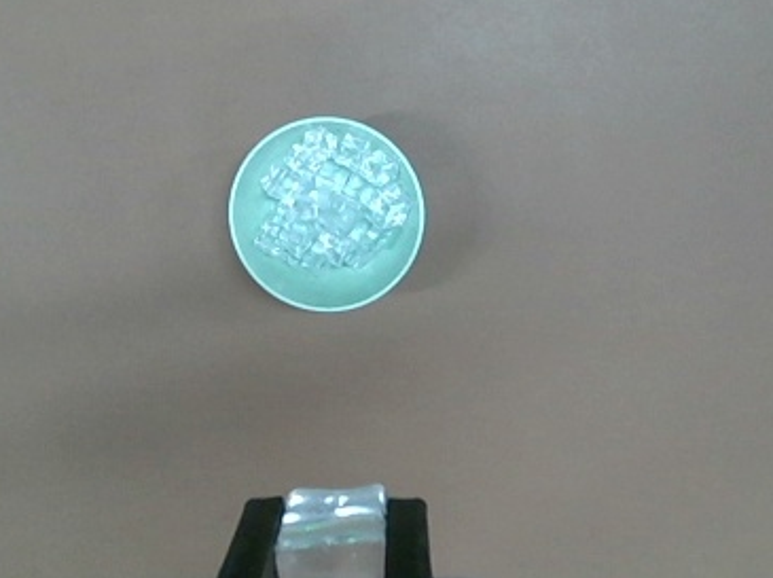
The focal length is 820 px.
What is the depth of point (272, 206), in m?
0.59
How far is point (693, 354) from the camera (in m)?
0.62
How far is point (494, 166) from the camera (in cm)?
60.4
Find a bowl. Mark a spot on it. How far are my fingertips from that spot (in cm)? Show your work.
Where the fingertips would meet: pixel (334, 543), depth ~ 16.4 cm
Bowl: pixel (327, 261), depth ~ 59.3 cm
Ahead = object depth - fingertip depth = 59.3 - 16.4 = 42.9 cm
Right of the fingertips ~ -3.3 cm
Down from the fingertips ~ -4.8 cm
Total distance = sqrt(ahead**2 + right**2 + down**2) = sqrt(42.9**2 + (-3.3)**2 + (-4.8)**2) = 43.3 cm
